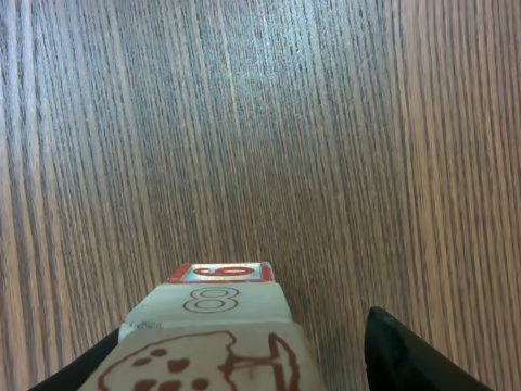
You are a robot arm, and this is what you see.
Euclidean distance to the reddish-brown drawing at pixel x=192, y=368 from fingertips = 4.8 cm
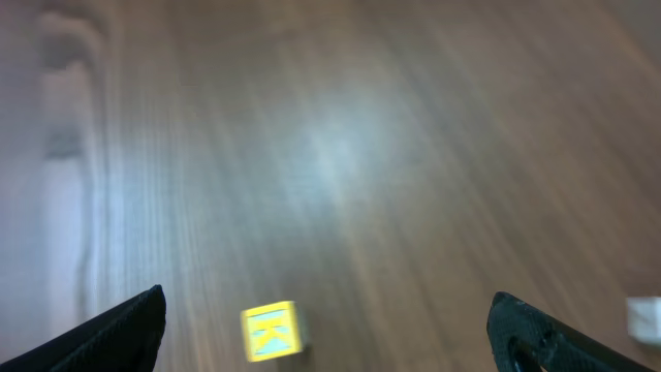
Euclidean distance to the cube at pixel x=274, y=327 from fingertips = 11.9 cm
